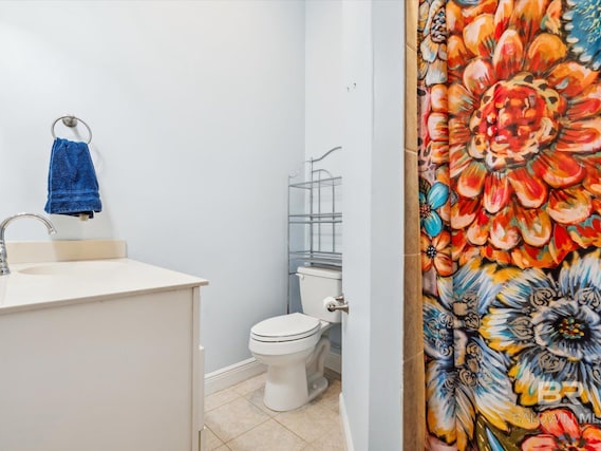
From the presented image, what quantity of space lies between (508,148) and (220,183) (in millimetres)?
1594

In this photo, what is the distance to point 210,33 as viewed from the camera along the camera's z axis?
6.27 feet

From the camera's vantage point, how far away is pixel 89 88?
1.51 metres

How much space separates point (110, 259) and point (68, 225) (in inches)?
9.6

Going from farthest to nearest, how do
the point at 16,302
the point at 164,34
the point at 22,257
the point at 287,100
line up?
the point at 287,100, the point at 164,34, the point at 22,257, the point at 16,302

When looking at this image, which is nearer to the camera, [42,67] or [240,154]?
[42,67]

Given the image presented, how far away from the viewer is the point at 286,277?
2.29m

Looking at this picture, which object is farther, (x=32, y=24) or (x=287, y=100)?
(x=287, y=100)

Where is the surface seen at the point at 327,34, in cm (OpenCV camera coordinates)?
(21, -142, 223)

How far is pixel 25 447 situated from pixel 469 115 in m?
1.34

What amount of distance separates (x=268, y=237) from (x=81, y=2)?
5.26ft

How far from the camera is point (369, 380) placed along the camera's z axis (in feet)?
2.50

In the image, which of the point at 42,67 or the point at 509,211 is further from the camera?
the point at 42,67

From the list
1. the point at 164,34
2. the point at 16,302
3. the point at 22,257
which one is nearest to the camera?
the point at 16,302

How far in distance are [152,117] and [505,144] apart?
1.69m

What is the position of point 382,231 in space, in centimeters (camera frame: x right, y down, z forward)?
(21, 2, 76)

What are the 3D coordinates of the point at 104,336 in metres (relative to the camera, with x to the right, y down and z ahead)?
(-0.51, 0.29, 0.78)

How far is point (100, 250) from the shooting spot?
1.51 meters

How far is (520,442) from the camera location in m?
0.72

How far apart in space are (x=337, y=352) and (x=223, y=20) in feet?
7.68

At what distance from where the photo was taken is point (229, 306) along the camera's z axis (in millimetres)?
1970

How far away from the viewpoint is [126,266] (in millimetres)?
1308

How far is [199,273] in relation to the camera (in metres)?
1.85
